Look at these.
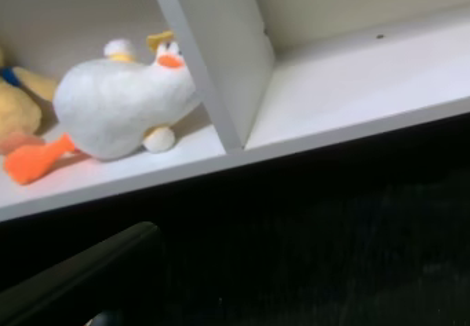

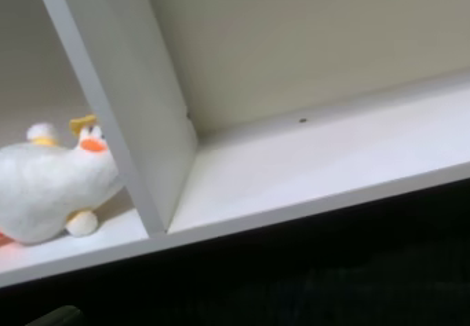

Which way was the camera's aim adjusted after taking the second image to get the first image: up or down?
down
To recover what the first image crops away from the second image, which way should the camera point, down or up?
up
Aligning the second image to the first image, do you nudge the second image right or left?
right
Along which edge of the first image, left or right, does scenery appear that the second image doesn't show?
left
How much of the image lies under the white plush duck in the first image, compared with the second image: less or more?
more
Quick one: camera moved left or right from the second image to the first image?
left
